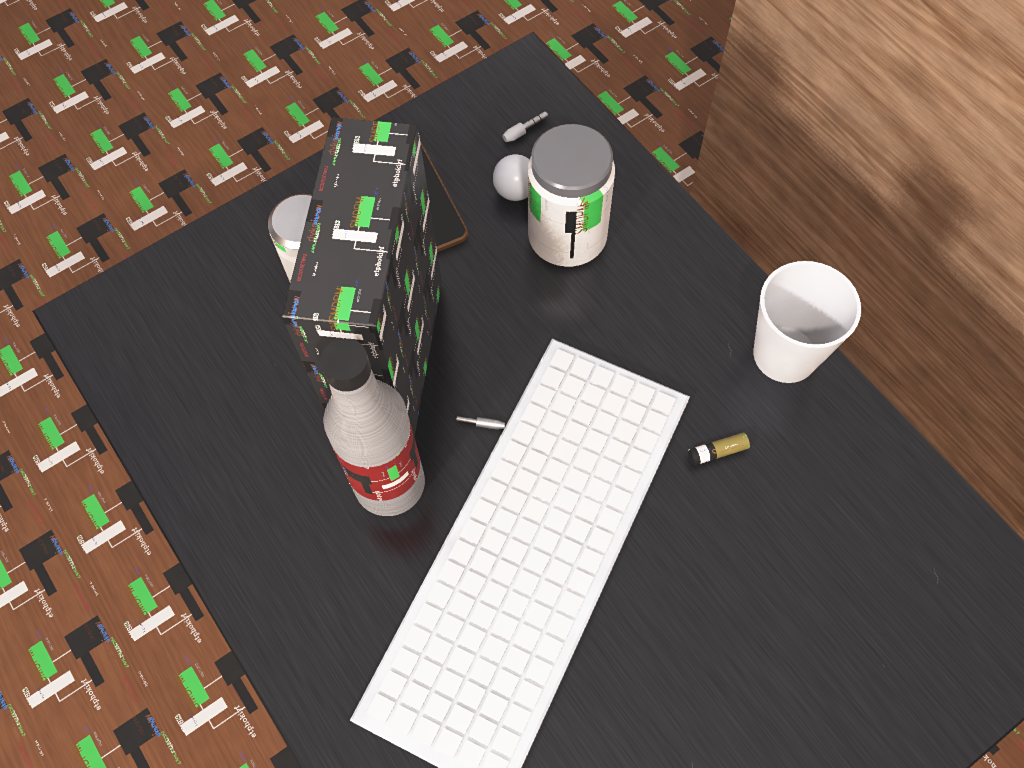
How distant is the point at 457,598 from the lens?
80.1 cm

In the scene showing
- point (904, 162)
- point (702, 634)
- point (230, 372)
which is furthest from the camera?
point (904, 162)

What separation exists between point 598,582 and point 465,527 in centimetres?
11.5

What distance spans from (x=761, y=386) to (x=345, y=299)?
1.297 feet

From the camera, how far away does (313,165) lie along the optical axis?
1002 millimetres

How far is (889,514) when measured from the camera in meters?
0.841

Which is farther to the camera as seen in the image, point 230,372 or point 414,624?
point 230,372

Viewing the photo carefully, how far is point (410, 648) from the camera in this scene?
2.585 ft

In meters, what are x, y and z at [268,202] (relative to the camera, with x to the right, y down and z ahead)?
(-0.234, -0.174, 0.984)

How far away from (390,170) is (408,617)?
0.341 metres

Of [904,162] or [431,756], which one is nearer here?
[431,756]

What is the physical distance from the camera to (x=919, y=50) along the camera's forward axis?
108.0 cm

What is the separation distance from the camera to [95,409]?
0.894 meters

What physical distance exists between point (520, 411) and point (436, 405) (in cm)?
7.5

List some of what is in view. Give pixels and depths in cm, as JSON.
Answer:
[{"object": "battery", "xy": [718, 448], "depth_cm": 85.4}, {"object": "ball", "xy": [512, 177], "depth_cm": 94.5}]

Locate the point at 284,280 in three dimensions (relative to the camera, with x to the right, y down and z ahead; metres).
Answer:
(-0.210, -0.096, 0.947)

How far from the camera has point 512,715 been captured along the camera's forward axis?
763mm

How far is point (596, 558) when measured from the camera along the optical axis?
0.813 meters
